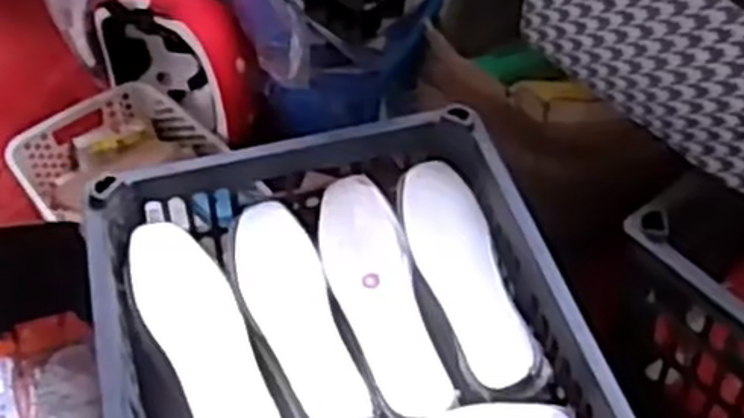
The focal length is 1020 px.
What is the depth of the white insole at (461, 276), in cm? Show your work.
Edge pixels: (419, 163), (508, 390)
Actual size: about 20.2 cm
Apparent size = sqrt((508 - 419)^2 + (390 - 163)^2) = 244 px
Distance = focal length * actual size / apparent size = 1020 * 20.2 / 244 = 84.4 cm
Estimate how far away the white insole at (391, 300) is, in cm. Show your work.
Edge pixels: (338, 179), (420, 417)
Actual size: about 20.7 cm
Apparent size = sqrt((420 - 338)^2 + (417 - 179)^2) = 252 px
Distance = focal length * actual size / apparent size = 1020 * 20.7 / 252 = 83.8 cm
